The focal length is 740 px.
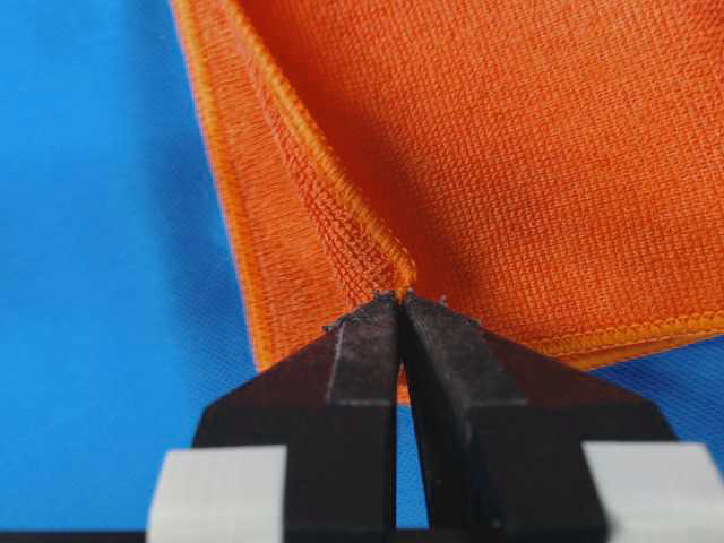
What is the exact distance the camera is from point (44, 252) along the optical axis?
0.222 meters

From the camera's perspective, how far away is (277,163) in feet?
0.637

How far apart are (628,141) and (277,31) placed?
9.5cm

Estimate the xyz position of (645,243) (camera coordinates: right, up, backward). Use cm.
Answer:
(6.8, 0.9, -17.4)

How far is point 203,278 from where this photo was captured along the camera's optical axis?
0.688 ft

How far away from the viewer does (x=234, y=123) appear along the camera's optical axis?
0.197 m

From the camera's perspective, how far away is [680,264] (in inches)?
6.79

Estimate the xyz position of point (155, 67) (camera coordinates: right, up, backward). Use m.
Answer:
(-0.060, 0.064, -0.217)

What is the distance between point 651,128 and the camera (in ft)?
0.577

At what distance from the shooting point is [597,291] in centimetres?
18.1

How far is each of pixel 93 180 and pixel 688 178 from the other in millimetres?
164

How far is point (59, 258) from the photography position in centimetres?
22.1

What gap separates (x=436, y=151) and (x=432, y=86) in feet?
0.053

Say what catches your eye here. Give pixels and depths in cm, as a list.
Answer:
- towel [498,148]: 18.3 cm

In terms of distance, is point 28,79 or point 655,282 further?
point 28,79

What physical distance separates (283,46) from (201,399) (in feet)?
0.327

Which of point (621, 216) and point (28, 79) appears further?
point (28, 79)
